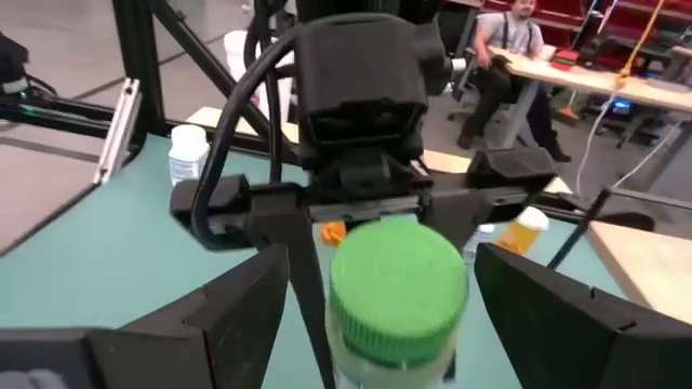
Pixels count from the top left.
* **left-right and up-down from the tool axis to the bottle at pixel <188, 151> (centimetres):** left 20.8 and down 4.4
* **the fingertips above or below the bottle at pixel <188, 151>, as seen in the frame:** below
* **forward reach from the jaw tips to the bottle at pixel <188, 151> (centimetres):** 32.7
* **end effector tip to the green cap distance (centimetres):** 1.6
